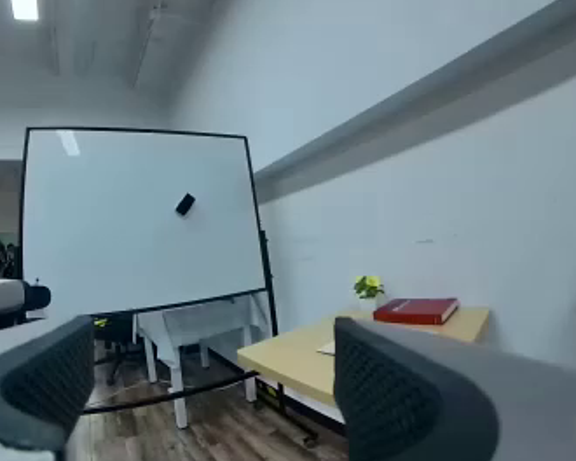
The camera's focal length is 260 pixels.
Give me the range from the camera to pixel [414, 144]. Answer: 0.98 meters
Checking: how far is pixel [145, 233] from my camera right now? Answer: 1.10 meters
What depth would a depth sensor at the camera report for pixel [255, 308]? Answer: 1.76 meters
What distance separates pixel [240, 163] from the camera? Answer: 1.47 meters
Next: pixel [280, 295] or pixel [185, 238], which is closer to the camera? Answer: Pixel [185, 238]
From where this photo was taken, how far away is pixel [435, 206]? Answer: 0.95 meters
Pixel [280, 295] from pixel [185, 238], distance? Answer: 0.74 meters
